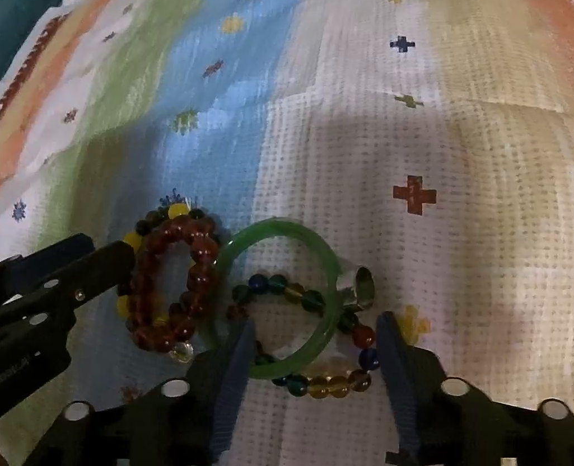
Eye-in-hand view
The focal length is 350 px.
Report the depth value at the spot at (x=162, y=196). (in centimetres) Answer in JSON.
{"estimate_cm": 20.2}
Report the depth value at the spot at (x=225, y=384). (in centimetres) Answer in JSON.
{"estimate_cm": 8.2}
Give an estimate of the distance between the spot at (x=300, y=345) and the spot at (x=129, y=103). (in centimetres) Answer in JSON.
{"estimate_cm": 23.7}
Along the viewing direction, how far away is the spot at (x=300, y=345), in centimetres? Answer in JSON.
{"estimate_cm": 14.2}
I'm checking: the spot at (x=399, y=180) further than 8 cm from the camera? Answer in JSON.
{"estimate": true}
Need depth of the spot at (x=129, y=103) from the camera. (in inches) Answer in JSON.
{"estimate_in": 10.0}
